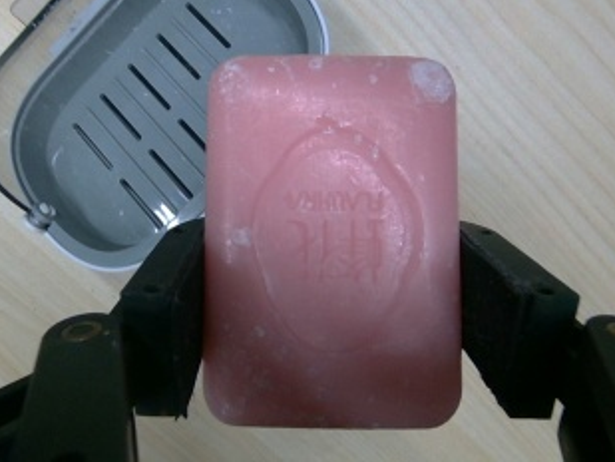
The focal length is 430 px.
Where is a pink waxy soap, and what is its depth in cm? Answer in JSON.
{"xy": [333, 349], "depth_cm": 8.4}
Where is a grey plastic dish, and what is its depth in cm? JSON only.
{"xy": [102, 136], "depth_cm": 17.1}
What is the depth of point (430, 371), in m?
0.084
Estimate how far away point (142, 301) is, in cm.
6.9
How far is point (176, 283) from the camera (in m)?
0.073
